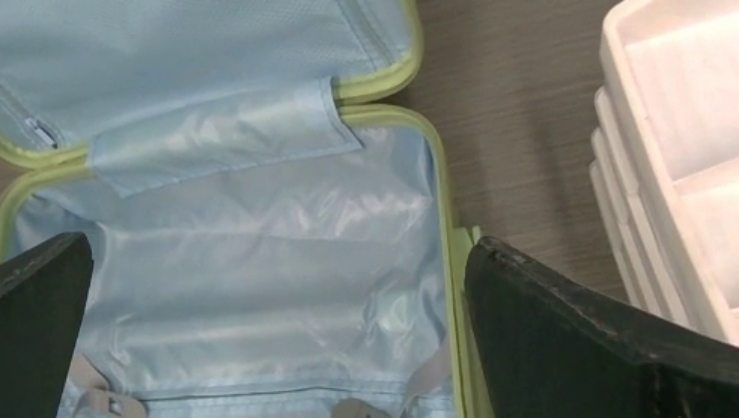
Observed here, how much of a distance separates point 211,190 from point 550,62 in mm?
335

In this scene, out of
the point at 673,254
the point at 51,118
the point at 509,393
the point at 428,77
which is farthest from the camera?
the point at 428,77

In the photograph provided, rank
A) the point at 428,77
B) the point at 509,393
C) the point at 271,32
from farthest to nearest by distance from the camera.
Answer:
the point at 428,77 > the point at 271,32 > the point at 509,393

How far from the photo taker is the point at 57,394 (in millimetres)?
124

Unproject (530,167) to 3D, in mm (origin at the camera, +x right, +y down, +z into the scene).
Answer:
(137, -37, 586)

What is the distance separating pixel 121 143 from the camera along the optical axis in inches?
21.69

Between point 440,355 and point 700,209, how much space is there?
0.225m

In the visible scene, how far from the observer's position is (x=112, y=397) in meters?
0.596

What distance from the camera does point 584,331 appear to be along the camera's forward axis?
0.315ft

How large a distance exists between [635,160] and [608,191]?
0.447 feet

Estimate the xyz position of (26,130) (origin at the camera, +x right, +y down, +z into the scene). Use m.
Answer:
(-0.327, -0.075, 0.580)

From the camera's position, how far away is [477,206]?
58.7cm

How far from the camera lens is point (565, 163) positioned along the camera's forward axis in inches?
22.82

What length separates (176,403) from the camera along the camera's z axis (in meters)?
0.589

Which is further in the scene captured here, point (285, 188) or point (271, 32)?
point (285, 188)

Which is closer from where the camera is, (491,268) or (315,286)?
(491,268)

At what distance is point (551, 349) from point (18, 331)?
0.287ft

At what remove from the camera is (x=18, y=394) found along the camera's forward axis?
0.106m

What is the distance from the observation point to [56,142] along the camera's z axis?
0.591 metres

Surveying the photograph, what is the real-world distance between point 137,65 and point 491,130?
1.039 feet

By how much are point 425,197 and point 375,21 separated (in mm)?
171

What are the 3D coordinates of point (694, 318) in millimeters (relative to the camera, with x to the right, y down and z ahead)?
(157, 52, 343)

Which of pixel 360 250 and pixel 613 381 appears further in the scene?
pixel 360 250
